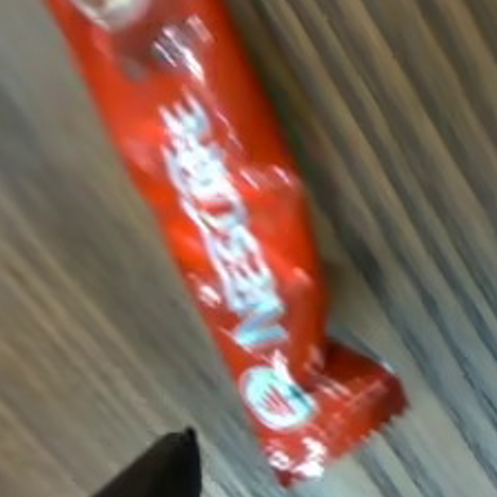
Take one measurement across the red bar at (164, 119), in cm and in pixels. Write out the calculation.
Real size ≈ 2.9 cm
Opposite edges: (114, 146), (255, 72)
Size in pixels = √((255 − 114)² + (146 − 72)²) = 159 px
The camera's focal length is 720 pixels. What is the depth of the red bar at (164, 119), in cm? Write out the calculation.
Distance = focal length × real size / size in pixels = 720 × 2.9 / 159 = 13.1 cm
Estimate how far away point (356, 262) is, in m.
0.145
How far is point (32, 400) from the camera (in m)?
0.152
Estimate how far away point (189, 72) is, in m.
0.125
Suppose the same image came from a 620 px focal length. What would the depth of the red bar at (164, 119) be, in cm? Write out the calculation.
Distance = focal length × real size / size in pixels = 620 × 2.9 / 159 = 11.3 cm
